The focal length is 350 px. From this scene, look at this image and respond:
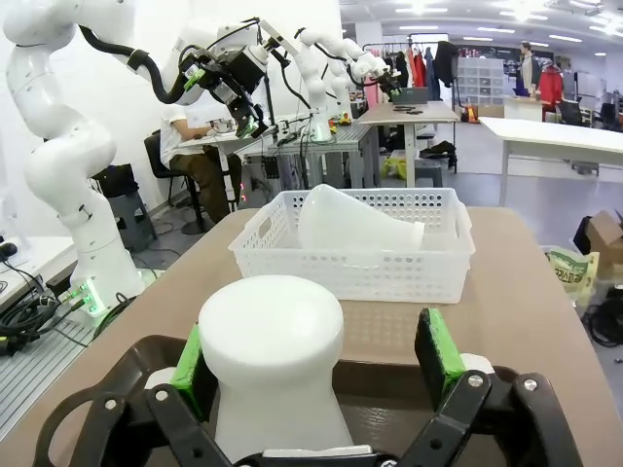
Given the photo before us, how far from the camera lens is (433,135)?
170.84 inches

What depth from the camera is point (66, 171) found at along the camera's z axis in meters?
0.541

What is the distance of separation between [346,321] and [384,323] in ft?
0.139

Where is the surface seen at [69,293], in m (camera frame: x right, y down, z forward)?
(-0.551, 0.116, 0.666)

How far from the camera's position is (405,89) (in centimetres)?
243.6

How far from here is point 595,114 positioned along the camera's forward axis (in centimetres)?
414.5

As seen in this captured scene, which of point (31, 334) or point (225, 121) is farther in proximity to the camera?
point (225, 121)

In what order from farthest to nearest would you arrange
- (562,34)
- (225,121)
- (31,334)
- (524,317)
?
(562,34)
(225,121)
(31,334)
(524,317)

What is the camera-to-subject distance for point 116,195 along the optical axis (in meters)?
2.594

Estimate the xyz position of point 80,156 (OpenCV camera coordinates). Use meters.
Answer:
(-0.451, -0.168, 0.570)

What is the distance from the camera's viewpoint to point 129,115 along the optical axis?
2.943 metres

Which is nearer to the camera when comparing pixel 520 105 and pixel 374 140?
pixel 374 140

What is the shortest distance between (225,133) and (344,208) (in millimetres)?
2065

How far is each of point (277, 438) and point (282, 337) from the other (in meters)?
0.041

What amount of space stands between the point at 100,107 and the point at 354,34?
173.78 inches

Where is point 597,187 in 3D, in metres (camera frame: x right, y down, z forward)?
(3.209, -0.619, 3.010)

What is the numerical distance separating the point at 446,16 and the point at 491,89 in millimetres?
1509

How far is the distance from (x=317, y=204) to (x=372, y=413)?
0.291m

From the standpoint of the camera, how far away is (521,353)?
11.57 inches

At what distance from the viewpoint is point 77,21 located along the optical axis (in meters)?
0.482

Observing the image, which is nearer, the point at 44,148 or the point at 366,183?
the point at 44,148

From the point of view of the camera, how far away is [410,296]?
15.48 inches

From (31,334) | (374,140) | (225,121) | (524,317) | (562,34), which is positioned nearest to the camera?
(524,317)
